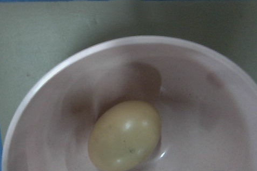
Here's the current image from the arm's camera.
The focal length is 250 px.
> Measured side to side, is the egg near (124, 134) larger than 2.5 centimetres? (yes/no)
Yes
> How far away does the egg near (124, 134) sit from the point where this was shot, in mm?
165 millimetres
